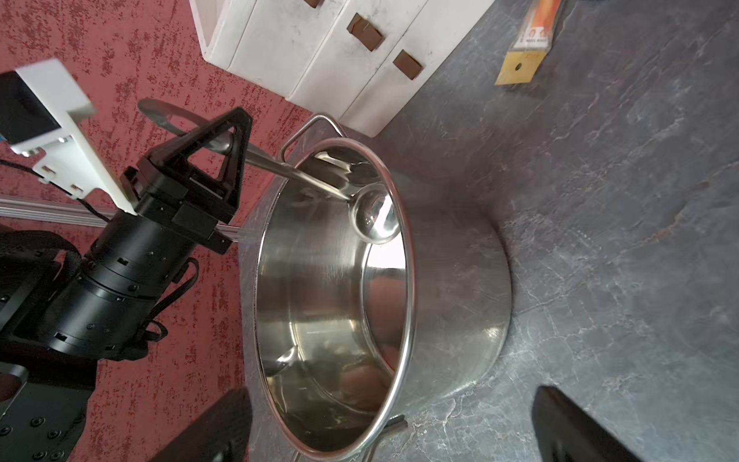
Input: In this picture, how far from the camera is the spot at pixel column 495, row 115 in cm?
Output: ~34.6 cm
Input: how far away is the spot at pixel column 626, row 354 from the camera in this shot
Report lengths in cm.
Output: ~22.9 cm
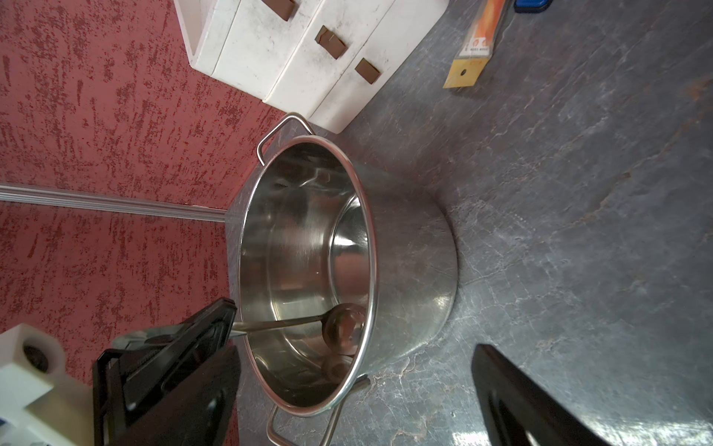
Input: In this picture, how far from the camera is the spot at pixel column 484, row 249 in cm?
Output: ~28.7 cm
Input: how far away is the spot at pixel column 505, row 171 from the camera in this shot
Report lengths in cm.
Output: ~27.9 cm
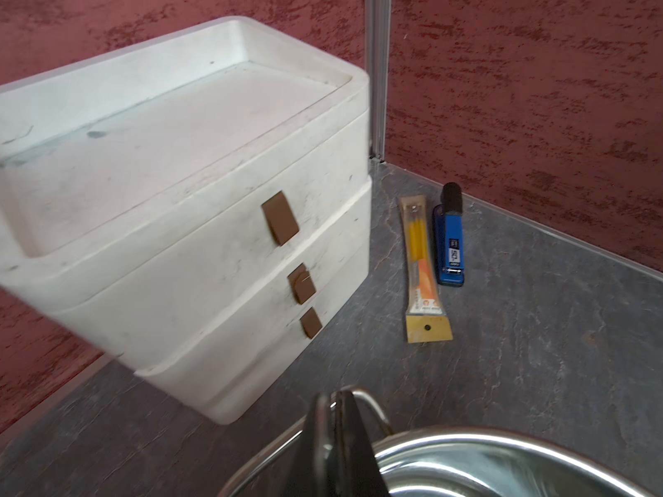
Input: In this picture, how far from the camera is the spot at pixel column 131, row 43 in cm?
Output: ~27.5 cm
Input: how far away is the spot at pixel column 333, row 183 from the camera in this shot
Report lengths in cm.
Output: ~25.4 cm
